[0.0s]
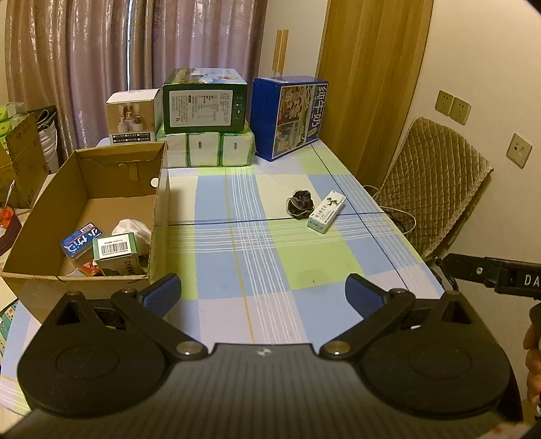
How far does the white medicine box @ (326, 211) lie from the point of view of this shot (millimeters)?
522 mm
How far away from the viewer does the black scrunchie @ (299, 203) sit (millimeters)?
524 mm
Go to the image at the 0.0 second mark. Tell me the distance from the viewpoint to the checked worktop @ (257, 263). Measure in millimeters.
428 mm
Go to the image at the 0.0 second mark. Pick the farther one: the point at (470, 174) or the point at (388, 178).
the point at (388, 178)
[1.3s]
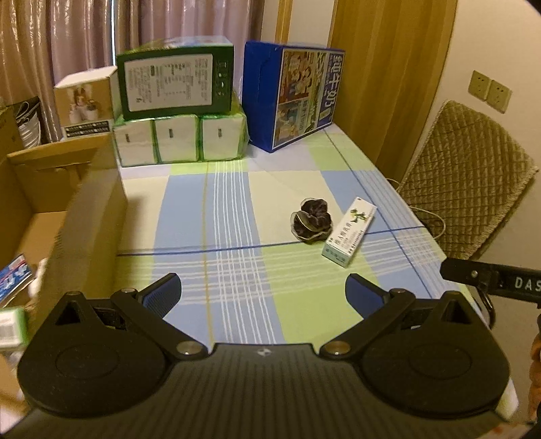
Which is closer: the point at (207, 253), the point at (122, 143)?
the point at (207, 253)
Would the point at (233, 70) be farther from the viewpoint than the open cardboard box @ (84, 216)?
yes
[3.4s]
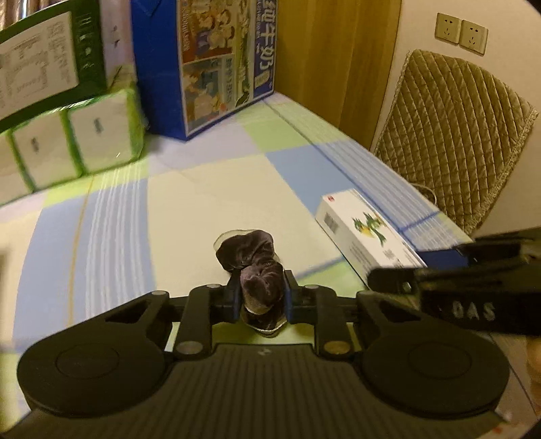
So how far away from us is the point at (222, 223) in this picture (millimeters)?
220 mm
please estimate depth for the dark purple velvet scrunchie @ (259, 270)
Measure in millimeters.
136 mm
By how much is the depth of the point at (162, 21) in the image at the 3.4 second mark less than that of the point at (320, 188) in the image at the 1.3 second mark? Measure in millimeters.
235 mm
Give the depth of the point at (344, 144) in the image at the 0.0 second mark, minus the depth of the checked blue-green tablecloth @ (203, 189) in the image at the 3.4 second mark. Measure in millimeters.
735 mm
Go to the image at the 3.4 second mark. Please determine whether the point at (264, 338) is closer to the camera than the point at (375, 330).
no
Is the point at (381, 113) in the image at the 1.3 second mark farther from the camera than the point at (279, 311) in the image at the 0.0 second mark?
yes
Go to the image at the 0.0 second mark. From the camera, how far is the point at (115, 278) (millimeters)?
211 mm
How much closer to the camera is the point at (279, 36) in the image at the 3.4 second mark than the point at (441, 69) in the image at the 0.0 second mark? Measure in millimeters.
256 mm
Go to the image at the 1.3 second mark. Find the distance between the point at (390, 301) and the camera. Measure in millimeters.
83 mm
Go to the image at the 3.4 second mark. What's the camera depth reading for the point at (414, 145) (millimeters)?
626 mm
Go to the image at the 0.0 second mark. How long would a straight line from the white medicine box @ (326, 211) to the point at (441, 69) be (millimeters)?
866 mm
